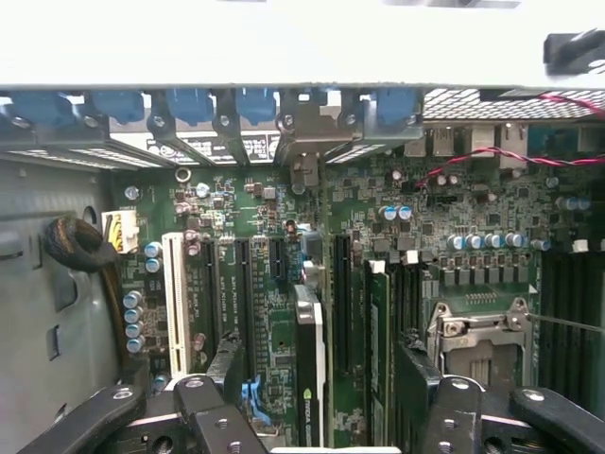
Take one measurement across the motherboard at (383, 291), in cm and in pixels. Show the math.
Real size ~ 27.1 cm
Endpoints: (126, 326), (539, 270)
Size in pixels = sqrt((539 - 126)**2 + (326 - 270)**2) = 417 px
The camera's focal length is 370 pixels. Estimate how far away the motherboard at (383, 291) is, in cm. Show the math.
Depth = focal length * real size / size in pixels = 370 * 27.1 / 417 = 24.0 cm
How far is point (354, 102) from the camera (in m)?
0.123
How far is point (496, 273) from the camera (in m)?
0.243
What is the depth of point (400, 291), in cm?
24.1
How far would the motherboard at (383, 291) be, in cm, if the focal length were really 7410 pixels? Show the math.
Depth = focal length * real size / size in pixels = 7410 * 27.1 / 417 = 481.6 cm
